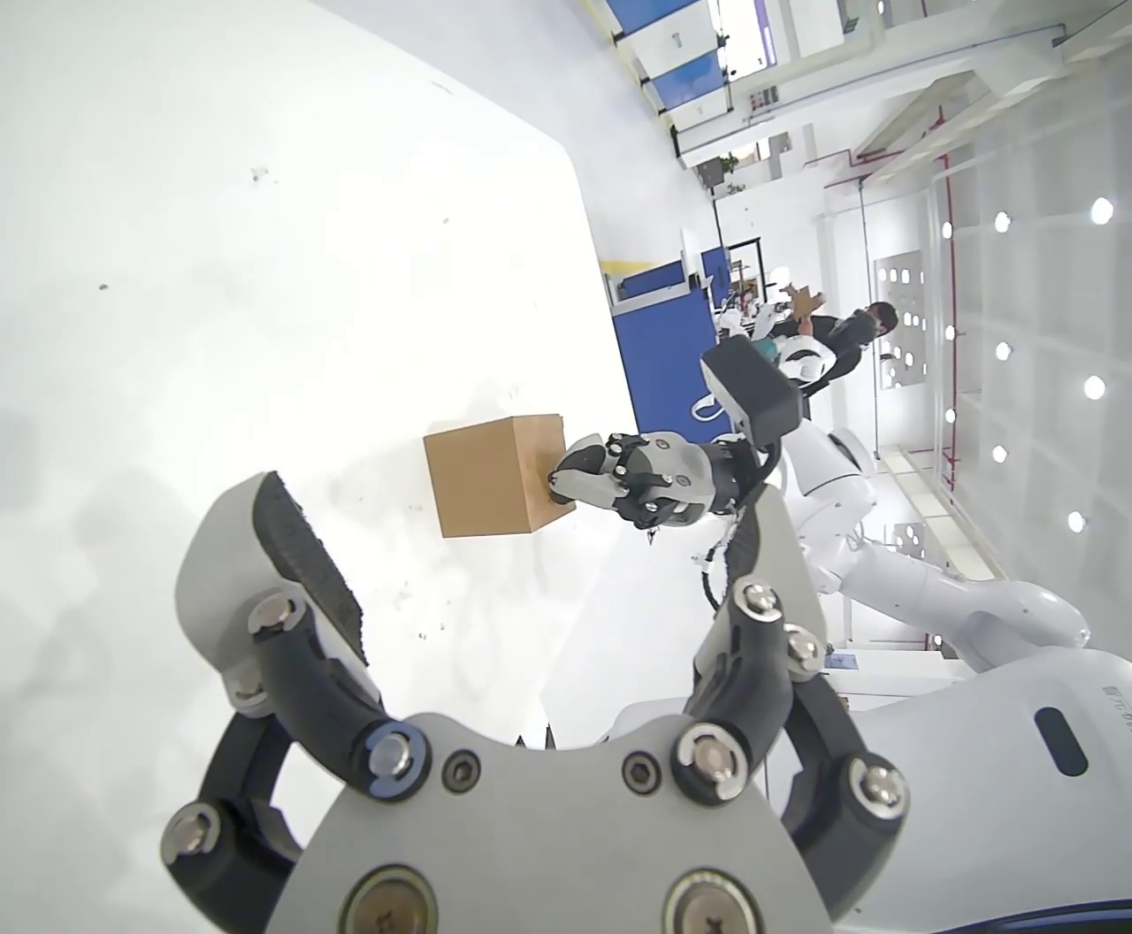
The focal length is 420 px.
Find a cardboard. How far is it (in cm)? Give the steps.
Pixel: (489, 471)
Opposite edges: (433, 490), (551, 469)
Span in the image = √((551 - 433)² + (490 - 469)²) = 120 px
True span ≈ 9.1 cm
Distance from the camera = focal length · true span / span in the image = 420 · 9.1 / 120 = 31.9 cm
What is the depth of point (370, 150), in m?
0.298
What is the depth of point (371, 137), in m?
0.299
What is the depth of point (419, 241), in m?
0.337
